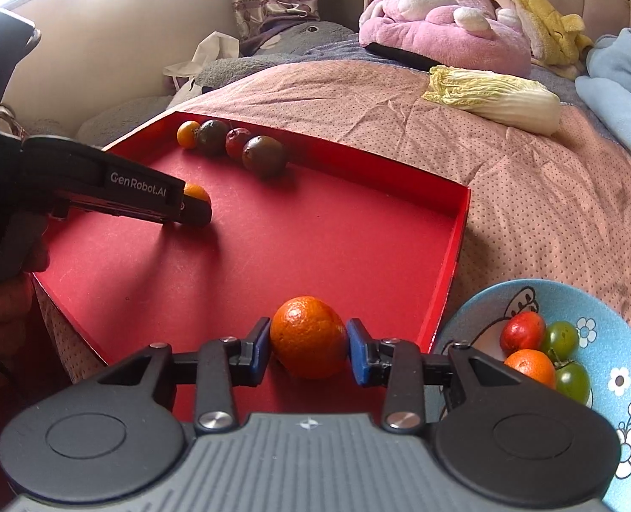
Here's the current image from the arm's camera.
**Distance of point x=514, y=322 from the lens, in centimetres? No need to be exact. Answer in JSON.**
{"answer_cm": 16}

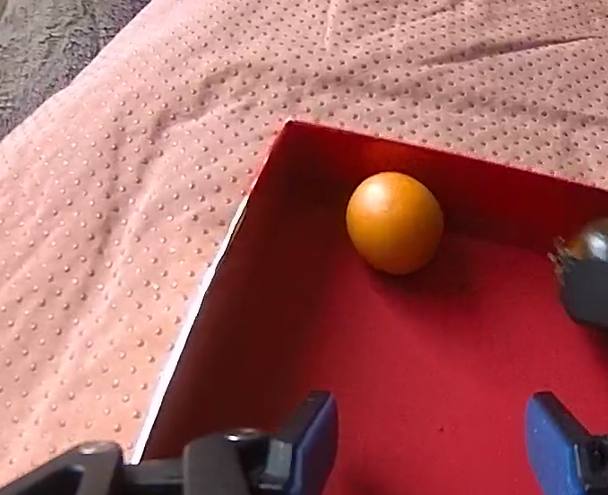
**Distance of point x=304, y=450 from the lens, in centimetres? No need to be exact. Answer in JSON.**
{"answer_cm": 11}

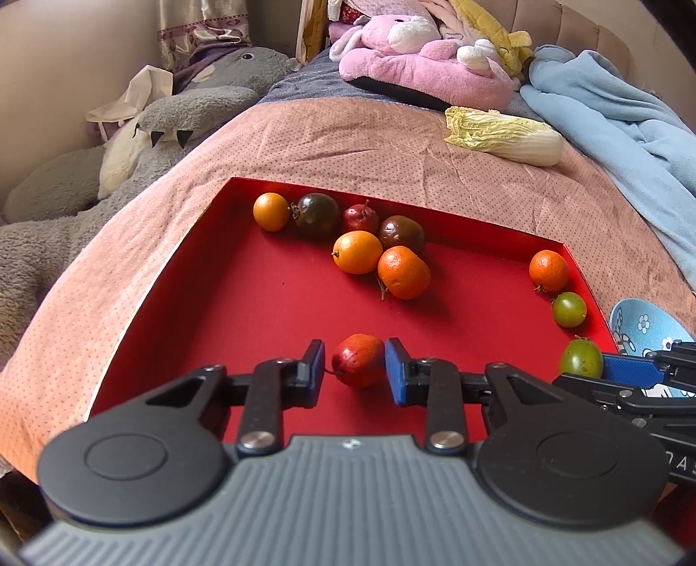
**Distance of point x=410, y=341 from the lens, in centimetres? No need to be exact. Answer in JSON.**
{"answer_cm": 21}

